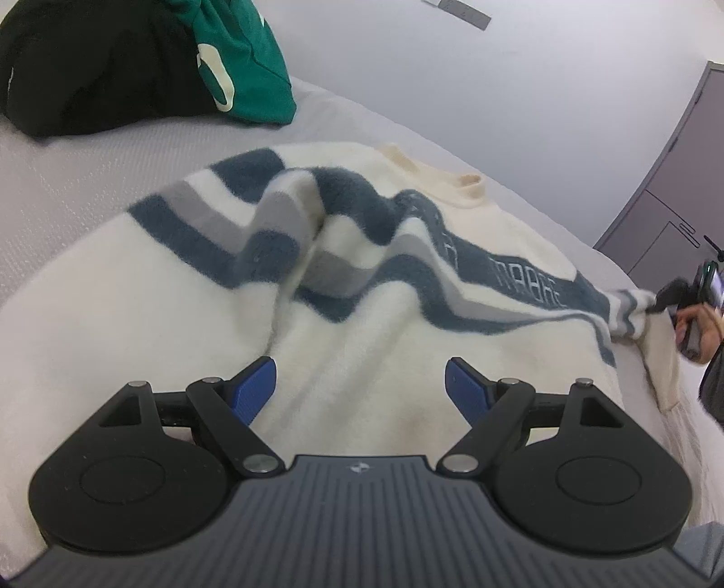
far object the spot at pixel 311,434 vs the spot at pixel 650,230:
the spot at pixel 650,230
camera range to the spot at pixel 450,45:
132.0 cm
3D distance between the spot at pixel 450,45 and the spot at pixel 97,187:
168.2 cm
